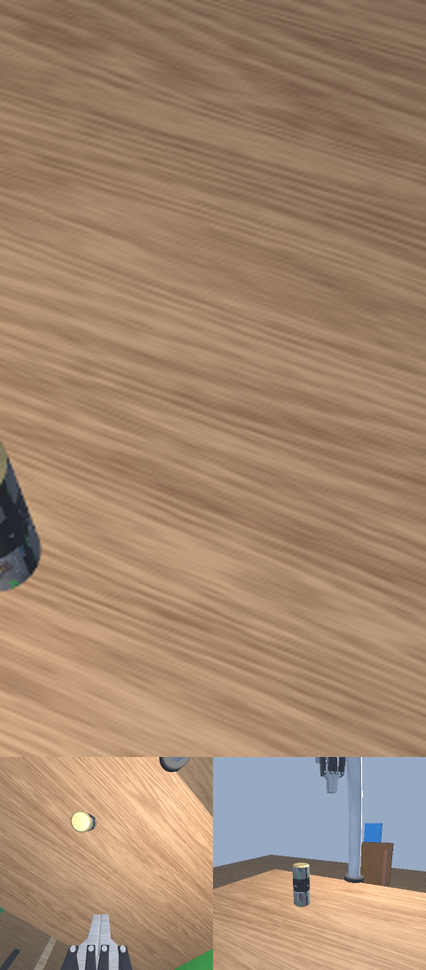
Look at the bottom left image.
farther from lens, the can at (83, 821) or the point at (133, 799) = the point at (133, 799)
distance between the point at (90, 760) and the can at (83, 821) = 225 mm
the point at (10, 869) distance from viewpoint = 475 mm
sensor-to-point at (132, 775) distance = 350 mm
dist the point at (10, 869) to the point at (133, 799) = 578 mm
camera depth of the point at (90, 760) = 339 mm
